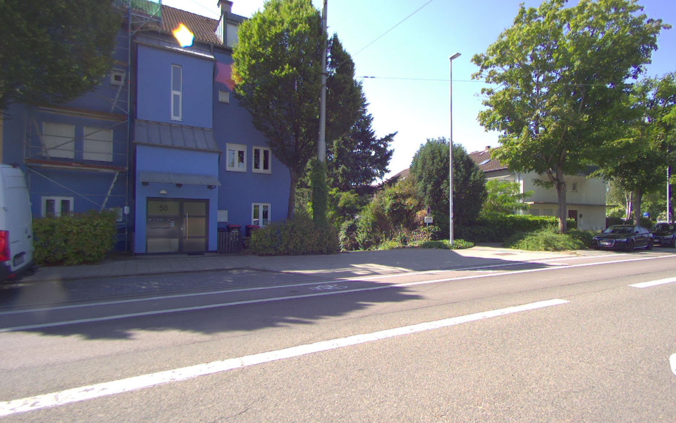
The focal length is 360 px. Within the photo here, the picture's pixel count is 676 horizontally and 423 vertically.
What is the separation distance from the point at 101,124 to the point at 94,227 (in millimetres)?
5645

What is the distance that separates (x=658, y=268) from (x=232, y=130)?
1692cm

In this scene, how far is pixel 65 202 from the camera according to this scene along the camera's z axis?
14.3 m

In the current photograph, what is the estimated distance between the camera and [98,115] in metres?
14.3

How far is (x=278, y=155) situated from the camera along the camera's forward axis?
16402 millimetres

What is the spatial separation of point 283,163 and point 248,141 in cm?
200

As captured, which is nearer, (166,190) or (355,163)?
(166,190)

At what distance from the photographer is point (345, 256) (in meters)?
13.9

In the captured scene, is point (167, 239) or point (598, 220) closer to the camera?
point (167, 239)

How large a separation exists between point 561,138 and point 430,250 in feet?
40.3

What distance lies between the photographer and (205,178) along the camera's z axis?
46.4 feet

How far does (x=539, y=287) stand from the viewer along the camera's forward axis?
7315 mm

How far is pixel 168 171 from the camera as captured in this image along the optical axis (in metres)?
13.4

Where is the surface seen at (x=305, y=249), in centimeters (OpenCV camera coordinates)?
(-135, 154, 1485)

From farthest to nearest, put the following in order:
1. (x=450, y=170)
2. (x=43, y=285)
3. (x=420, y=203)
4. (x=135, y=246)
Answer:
(x=420, y=203) → (x=450, y=170) → (x=135, y=246) → (x=43, y=285)

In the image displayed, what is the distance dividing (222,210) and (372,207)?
12285 mm

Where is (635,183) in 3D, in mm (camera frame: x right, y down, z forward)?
(23104, -2058, 27332)

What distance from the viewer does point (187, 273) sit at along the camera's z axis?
9870 millimetres

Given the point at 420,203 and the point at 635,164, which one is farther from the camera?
the point at 635,164

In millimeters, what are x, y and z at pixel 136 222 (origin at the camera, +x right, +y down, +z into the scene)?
(-8492, 458, 15092)

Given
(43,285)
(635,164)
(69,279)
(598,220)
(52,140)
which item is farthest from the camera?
(598,220)

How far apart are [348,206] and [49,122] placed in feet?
72.7

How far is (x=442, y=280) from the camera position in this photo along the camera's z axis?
8.71 metres
